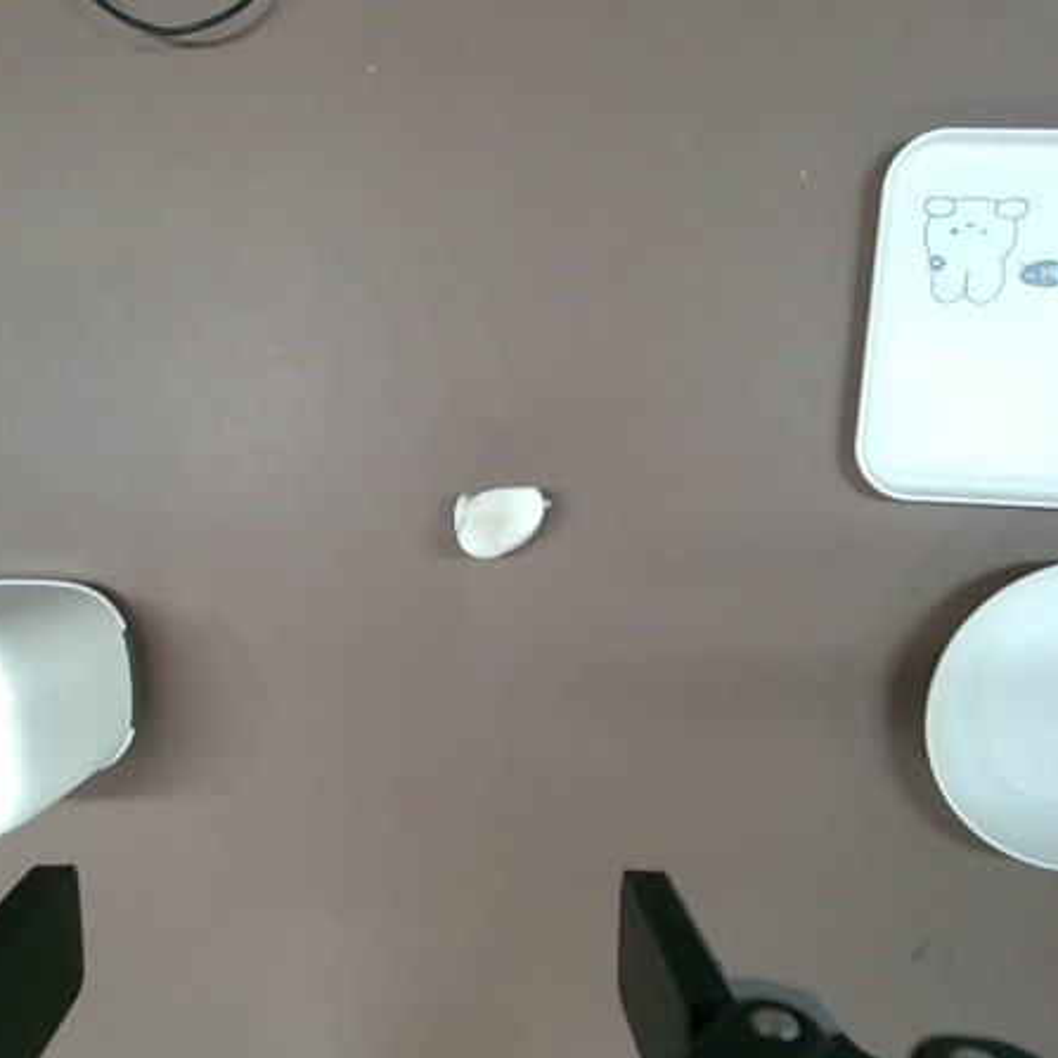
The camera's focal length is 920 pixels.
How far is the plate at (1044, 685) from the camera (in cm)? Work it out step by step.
Physical span ~ 18.8 cm
Edges: (1041, 571), (1041, 865)
Apparent span = 865 - 571 = 294 px
Distance = focal length * physical span / apparent span = 920 * 18.8 / 294 = 58.8 cm
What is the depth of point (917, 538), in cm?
57.8
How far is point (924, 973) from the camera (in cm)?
60.9
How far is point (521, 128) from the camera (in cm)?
57.1
